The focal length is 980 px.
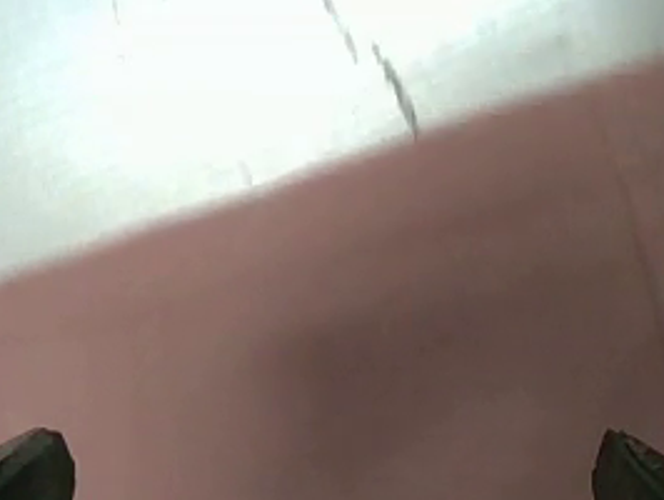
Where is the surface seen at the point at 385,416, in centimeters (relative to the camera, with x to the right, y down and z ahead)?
(1.2, 3.8, 22.0)

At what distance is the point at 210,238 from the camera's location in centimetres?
22.0

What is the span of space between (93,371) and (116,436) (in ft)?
0.054

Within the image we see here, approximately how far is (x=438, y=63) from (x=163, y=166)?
63 millimetres

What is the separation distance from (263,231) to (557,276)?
0.065m

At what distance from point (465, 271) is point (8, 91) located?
0.107 m

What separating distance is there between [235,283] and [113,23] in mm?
61

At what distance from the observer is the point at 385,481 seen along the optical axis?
0.730ft

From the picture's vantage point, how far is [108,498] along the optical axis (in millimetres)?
232

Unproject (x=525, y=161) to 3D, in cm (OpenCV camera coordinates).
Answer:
(4.1, -1.8, 20.8)

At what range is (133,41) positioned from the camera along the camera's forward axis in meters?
0.216

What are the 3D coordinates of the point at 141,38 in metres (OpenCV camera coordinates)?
(-0.040, -0.044, 0.215)

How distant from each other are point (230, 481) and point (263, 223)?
61mm

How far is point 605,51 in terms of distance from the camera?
7.99 inches

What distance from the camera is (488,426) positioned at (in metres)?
0.218

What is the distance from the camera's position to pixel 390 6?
20.7cm

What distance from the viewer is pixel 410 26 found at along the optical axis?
0.207 metres

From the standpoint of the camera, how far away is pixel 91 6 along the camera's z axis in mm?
216
